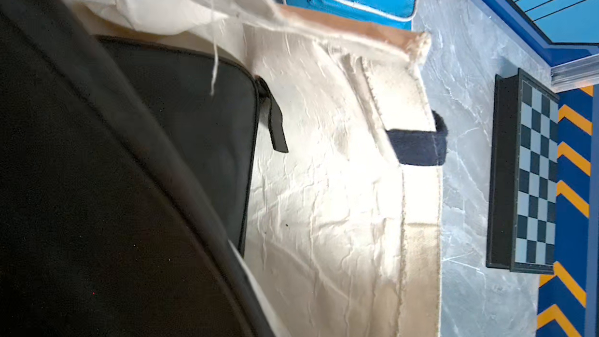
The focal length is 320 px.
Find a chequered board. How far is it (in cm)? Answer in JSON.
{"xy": [537, 180], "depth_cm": 57.3}
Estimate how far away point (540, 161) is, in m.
0.58
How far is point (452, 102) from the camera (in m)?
0.51
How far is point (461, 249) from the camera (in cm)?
51.1
